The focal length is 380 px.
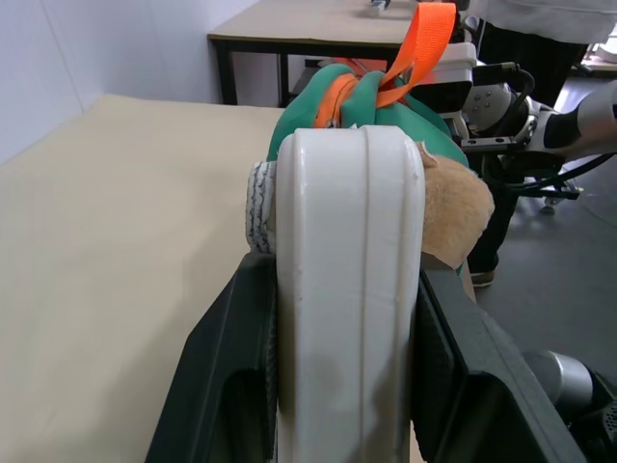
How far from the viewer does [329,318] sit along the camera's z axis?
0.222ft

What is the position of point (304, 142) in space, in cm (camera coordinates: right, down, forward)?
(-0.1, -1.7, 7.1)

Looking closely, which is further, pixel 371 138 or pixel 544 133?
pixel 544 133

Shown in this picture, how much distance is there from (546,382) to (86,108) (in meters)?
0.900

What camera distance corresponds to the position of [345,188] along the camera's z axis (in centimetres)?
6.8

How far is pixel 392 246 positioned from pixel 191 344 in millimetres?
38

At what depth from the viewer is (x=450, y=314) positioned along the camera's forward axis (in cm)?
6.3

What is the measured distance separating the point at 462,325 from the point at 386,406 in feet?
0.070

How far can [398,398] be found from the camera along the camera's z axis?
0.226 feet

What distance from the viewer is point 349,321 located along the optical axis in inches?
2.66

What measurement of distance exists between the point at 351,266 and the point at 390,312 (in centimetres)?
1.1

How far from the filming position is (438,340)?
0.061m

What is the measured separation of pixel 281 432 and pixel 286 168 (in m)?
0.050

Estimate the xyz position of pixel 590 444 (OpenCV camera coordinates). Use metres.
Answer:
(0.268, 0.200, 0.355)

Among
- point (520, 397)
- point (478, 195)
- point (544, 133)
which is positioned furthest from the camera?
point (544, 133)

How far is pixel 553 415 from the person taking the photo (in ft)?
0.178

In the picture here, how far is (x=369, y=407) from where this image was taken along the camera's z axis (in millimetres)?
69

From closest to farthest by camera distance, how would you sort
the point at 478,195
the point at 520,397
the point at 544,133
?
the point at 520,397, the point at 478,195, the point at 544,133

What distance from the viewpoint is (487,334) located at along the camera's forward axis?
0.060 metres

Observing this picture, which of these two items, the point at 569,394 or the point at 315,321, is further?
the point at 569,394

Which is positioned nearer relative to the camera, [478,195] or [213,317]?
[213,317]

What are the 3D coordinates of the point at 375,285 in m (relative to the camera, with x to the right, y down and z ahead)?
(0.012, 0.009, 0.067)
